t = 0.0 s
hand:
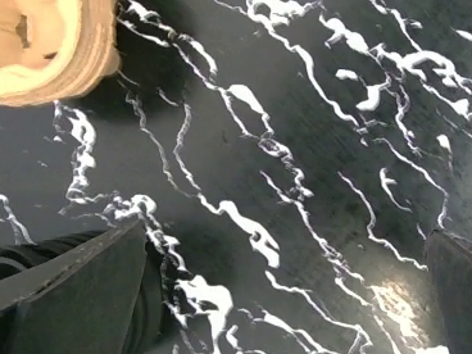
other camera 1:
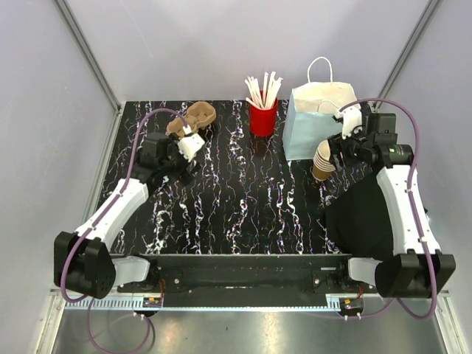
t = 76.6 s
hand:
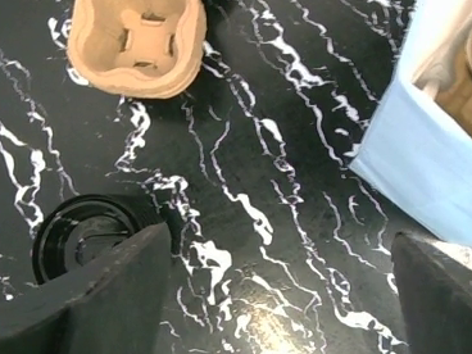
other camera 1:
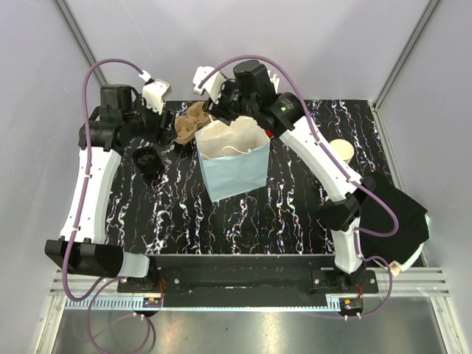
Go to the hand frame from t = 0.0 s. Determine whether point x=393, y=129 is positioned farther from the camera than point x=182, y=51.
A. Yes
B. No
B
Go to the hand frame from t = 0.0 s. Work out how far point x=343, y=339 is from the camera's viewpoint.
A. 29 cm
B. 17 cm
A
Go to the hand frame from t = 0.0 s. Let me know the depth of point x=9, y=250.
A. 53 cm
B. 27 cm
B
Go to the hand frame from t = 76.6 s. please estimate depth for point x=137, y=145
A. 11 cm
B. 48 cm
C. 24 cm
B
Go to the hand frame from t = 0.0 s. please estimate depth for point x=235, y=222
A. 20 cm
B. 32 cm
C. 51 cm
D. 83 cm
B
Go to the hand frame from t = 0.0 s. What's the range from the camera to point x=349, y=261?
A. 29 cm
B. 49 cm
A
